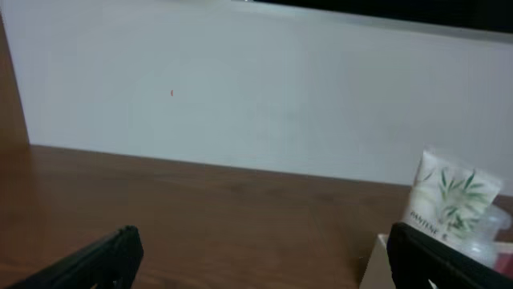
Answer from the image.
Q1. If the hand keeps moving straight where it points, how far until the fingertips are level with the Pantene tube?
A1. 126 millimeters

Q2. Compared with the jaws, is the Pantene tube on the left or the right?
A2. Right

